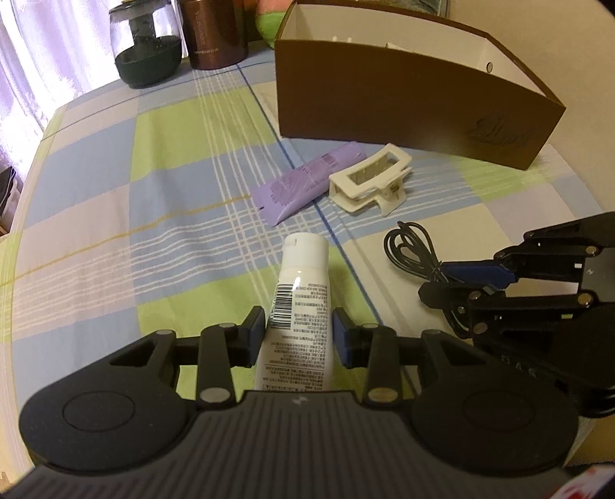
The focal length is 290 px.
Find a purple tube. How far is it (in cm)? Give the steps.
Location: (278, 198)
Endpoints: (260, 208), (366, 156)
Apparent span = √((366 − 260)² + (208 − 156)²) = 118 px
Actual span ≈ 10.8 cm
Depth = focal length × actual span / apparent span = 290 × 10.8 / 118 = 26.5 cm
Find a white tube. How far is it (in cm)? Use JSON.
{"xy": [295, 356], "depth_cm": 13.5}
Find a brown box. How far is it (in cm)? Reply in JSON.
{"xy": [361, 71], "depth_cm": 22.4}
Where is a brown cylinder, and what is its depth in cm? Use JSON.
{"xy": [214, 26], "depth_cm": 34.5}
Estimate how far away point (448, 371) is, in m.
0.065
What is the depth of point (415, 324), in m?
0.201
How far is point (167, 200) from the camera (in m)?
0.258
